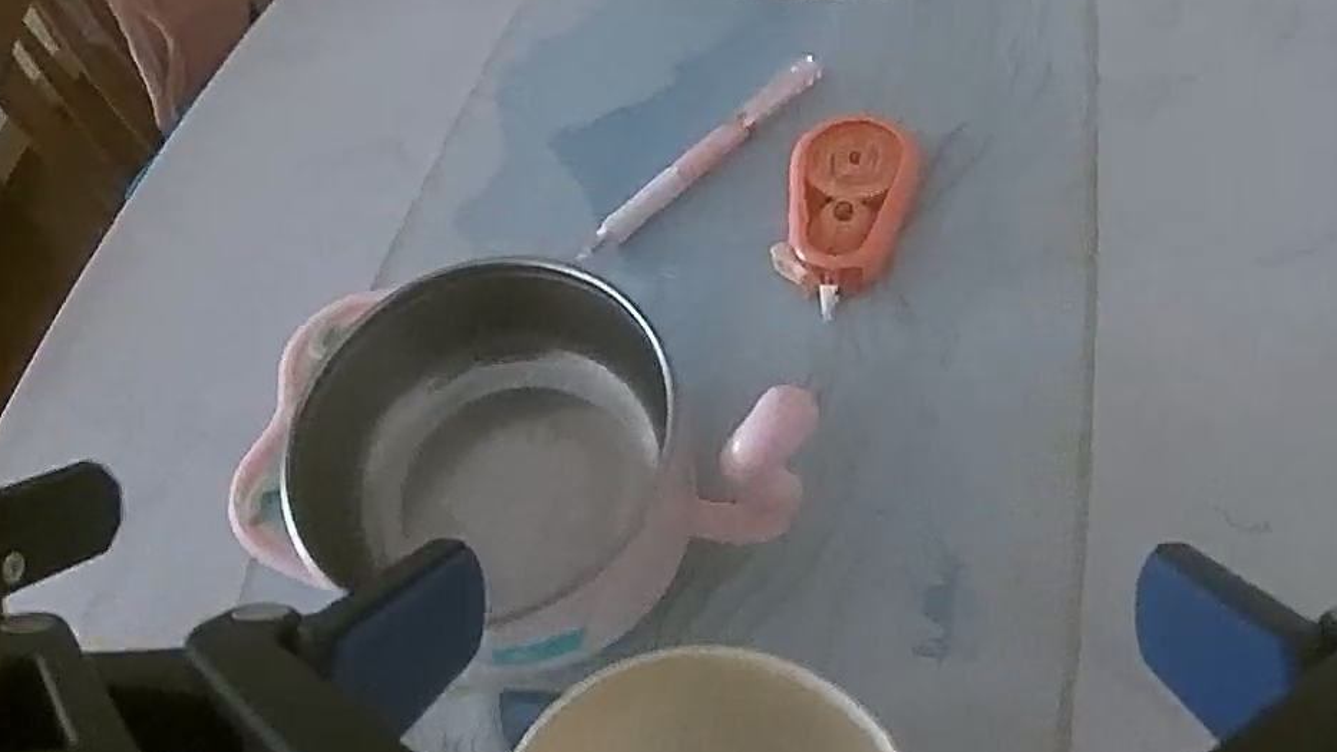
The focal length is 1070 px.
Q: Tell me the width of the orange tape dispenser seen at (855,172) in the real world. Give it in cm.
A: approximately 4.5 centimetres
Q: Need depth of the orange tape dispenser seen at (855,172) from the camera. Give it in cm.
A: approximately 41.8 centimetres
